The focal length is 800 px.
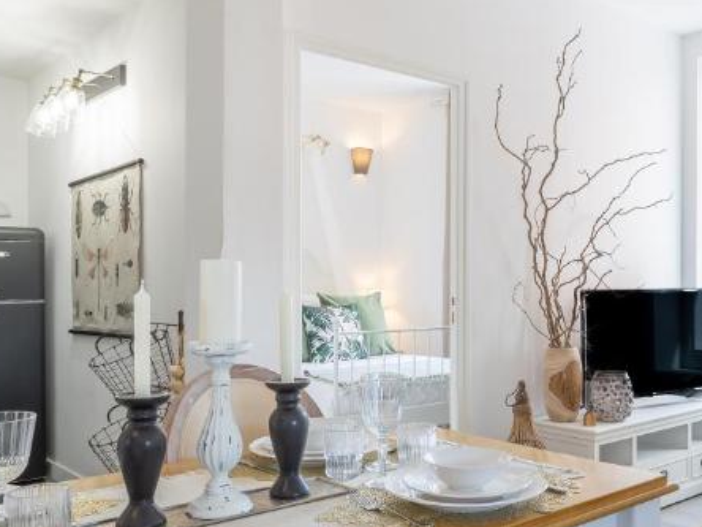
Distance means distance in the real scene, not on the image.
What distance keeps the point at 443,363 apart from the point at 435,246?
3.61 ft

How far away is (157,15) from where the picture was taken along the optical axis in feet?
11.8

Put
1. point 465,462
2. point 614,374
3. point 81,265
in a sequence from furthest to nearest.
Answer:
1. point 81,265
2. point 614,374
3. point 465,462

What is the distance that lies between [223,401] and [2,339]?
11.9ft

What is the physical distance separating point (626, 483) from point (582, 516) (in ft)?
0.57

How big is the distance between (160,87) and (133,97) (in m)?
0.32

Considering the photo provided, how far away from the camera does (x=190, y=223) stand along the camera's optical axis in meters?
2.93

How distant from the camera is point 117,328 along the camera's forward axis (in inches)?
154

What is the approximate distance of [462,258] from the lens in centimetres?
366

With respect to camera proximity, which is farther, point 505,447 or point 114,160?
point 114,160

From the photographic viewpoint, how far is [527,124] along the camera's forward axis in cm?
389

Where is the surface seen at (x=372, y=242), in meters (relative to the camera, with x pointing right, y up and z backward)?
(0.18, 0.14, -5.78)

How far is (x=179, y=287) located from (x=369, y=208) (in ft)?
8.51

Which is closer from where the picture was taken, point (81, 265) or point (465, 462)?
point (465, 462)

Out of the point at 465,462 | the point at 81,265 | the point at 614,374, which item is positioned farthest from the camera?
the point at 81,265

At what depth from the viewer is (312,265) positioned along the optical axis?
18.6ft

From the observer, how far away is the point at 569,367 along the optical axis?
12.0 ft

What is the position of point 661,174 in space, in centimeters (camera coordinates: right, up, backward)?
(182, 52, -445)

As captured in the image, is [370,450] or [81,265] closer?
[370,450]

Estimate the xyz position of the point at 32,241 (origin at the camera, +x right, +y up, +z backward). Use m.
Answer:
(-1.69, 0.11, -4.73)

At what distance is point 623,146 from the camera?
4.26m

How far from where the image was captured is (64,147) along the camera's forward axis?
4725mm

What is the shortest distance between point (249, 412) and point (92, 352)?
7.93ft
